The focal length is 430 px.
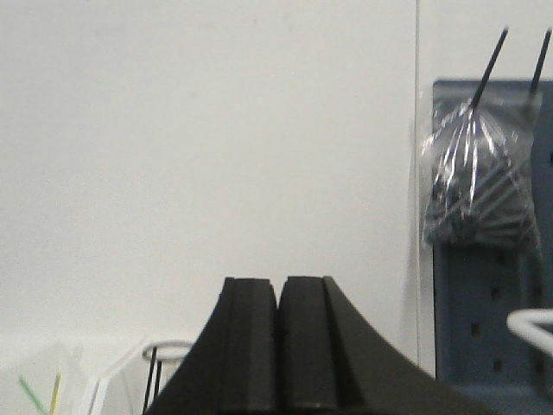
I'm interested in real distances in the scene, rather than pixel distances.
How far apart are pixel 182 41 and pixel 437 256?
587 mm

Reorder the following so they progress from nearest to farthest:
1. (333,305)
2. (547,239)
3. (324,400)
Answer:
(324,400), (333,305), (547,239)

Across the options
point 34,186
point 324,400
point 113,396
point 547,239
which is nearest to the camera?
point 324,400

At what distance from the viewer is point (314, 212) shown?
0.760 metres

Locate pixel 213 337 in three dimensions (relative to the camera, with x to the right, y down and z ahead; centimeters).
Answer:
(-1.2, 2.9, 8.7)

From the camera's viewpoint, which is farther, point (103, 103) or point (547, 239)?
point (103, 103)

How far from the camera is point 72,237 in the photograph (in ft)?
2.511

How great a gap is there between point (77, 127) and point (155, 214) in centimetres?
21.3

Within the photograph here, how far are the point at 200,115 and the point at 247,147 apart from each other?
103 millimetres

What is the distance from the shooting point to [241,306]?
0.097 metres

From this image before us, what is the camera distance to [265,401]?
6.9cm

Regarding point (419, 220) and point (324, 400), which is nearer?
point (324, 400)

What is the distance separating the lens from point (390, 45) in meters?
0.773

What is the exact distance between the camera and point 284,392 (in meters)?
0.073

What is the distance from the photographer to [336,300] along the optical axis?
0.332 feet

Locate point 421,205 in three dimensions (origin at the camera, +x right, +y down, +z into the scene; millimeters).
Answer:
(255, 20, 744)

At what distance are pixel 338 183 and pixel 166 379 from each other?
0.418 metres

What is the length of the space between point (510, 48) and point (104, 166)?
76.0cm

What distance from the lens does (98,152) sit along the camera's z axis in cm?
77.3

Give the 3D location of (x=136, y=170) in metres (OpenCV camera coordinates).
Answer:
(-0.250, -0.042, 0.770)

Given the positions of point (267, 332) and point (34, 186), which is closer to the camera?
point (267, 332)

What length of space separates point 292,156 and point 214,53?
0.772ft

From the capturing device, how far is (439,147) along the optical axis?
714mm
